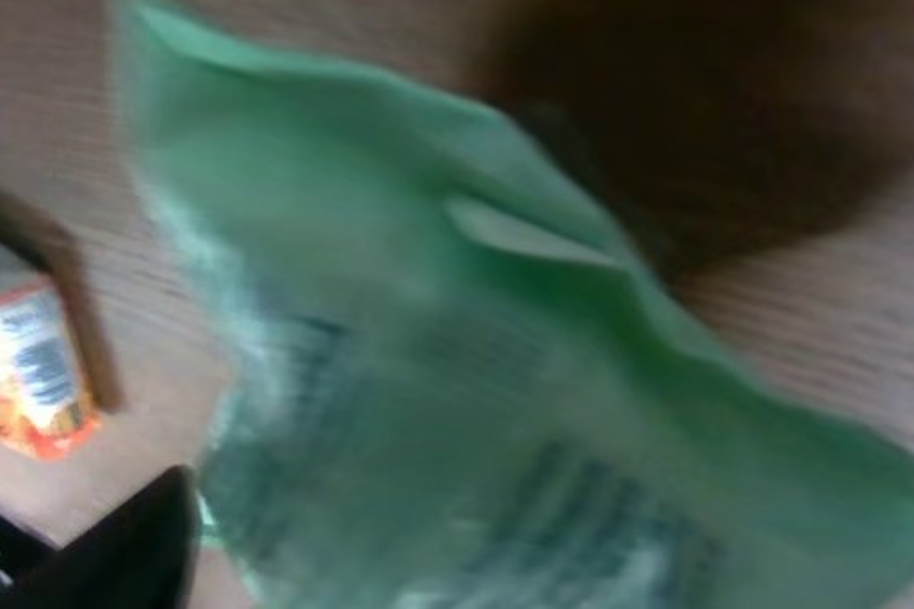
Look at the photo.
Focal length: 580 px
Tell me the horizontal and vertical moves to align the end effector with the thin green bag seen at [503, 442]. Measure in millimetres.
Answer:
right by 19 and up by 17
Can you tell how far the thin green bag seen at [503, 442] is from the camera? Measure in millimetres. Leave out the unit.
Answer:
81
